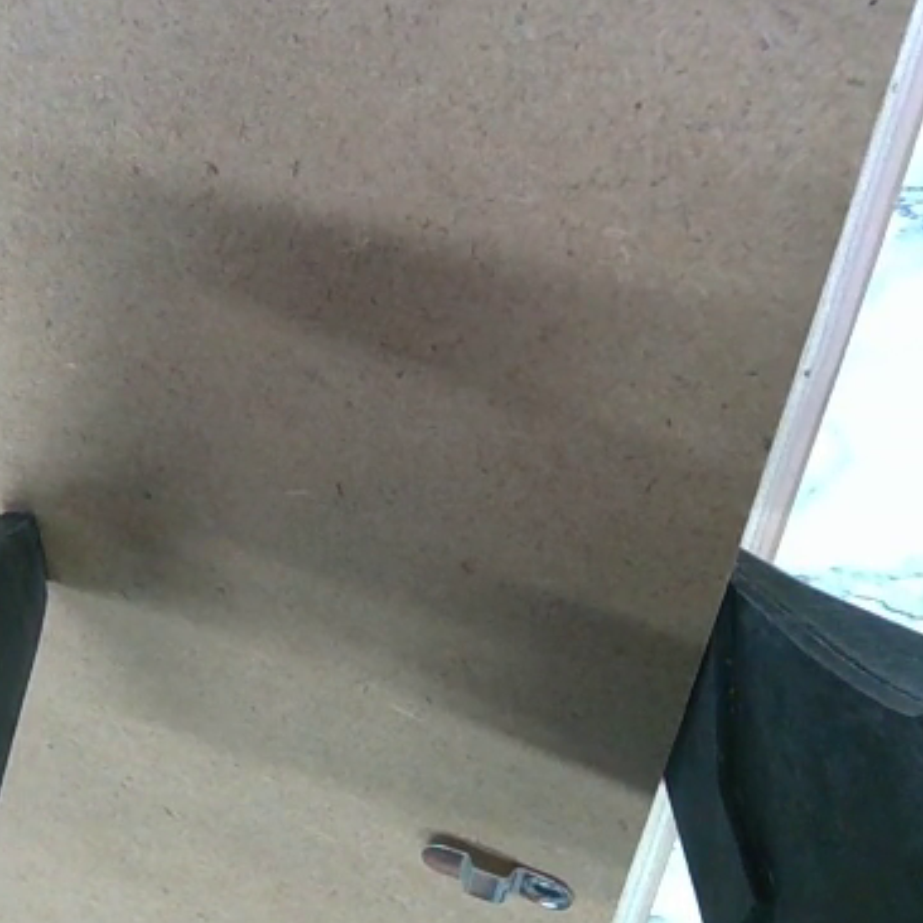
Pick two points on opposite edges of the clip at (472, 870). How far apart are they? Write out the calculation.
True span ≈ 2.2 cm
Opposite edges: (423, 850), (565, 909)
Apparent span = sqrt((565 - 423)^2 + (909 - 850)^2) = 154 px
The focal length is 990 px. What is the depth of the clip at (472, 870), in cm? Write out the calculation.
Distance = focal length * true span / apparent span = 990 * 2.2 / 154 = 14.1 cm
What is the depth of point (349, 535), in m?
0.12
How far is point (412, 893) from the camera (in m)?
0.15
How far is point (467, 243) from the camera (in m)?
0.10
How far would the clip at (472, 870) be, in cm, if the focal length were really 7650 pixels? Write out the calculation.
Distance = focal length * true span / apparent span = 7650 * 2.2 / 154 = 109.3 cm
